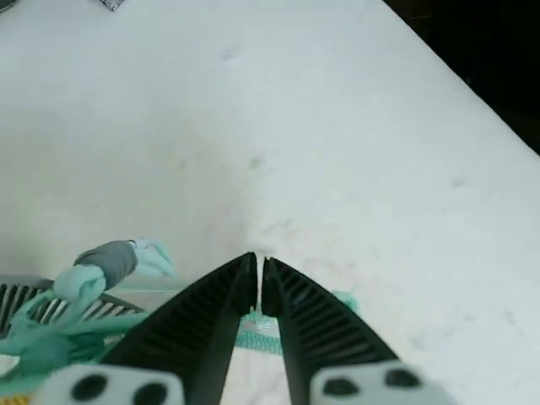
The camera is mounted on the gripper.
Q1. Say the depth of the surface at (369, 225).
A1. around 371mm

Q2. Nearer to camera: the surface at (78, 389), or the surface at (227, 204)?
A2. the surface at (78, 389)

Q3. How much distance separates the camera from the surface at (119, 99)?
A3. around 375mm

